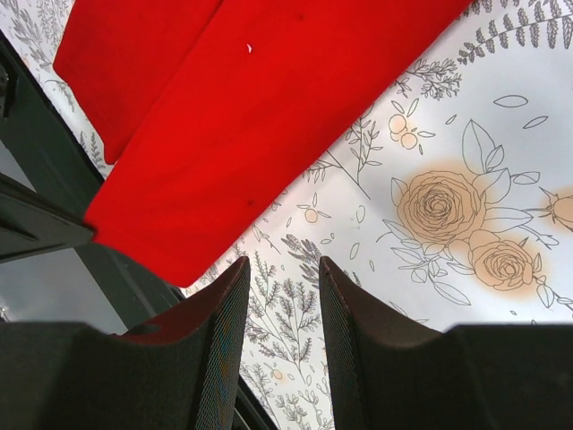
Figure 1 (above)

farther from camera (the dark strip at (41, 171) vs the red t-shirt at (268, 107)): the dark strip
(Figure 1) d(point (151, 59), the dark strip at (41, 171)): 26.0 cm
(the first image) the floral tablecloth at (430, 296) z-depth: 19.8 cm
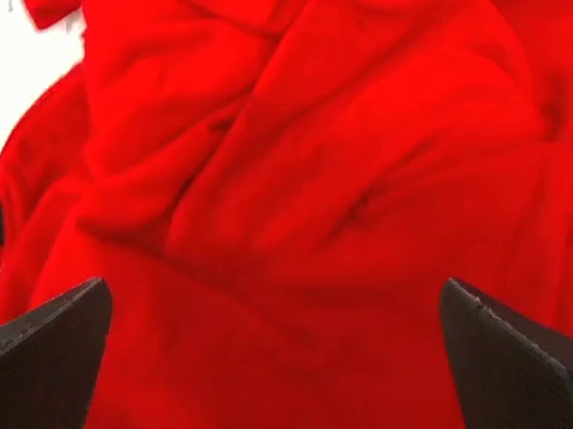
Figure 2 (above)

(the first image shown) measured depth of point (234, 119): 21.5 cm
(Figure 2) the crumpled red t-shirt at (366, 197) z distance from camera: 19.9 cm
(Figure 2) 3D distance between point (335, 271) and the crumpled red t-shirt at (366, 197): 2.7 cm
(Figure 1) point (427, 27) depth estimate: 15.7 cm
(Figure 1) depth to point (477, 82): 15.6 cm
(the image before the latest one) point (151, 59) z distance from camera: 25.1 cm
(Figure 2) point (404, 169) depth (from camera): 19.7 cm
